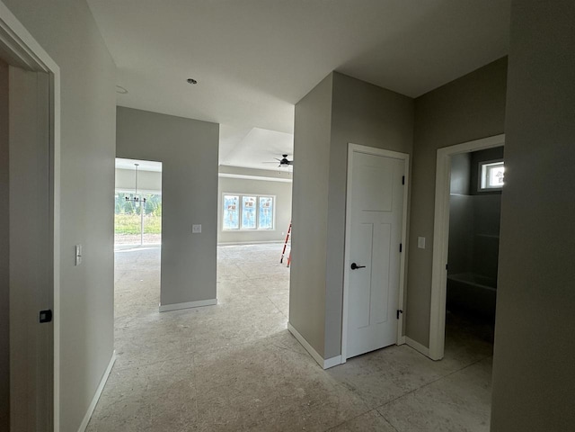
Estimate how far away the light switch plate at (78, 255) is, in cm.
139.4
